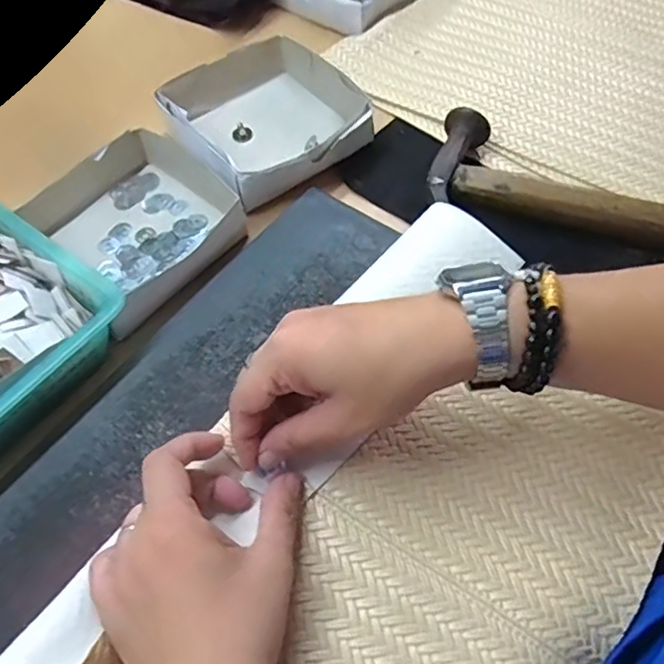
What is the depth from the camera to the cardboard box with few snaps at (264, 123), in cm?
51.1
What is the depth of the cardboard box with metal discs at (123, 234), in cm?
45.8
